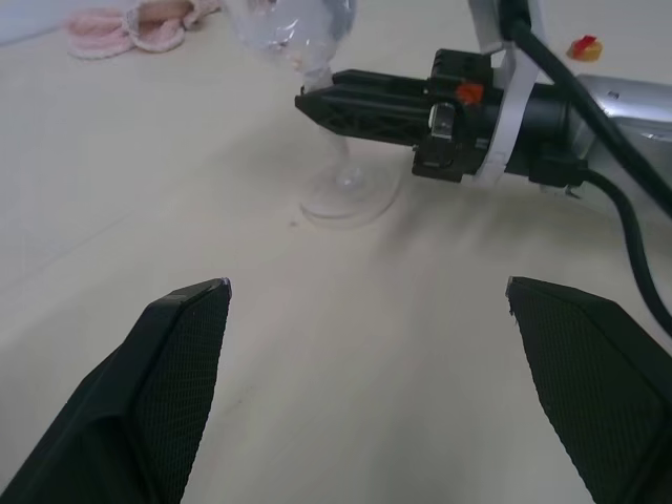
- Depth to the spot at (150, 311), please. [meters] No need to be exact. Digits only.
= 0.08
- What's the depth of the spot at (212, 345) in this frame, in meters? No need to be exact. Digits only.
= 0.09
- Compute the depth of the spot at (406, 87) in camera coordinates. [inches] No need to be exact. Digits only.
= 8
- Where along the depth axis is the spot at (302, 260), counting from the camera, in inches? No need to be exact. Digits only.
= 10
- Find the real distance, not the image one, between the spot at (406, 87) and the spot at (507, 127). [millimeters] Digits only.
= 57
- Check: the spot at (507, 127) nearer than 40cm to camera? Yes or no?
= Yes
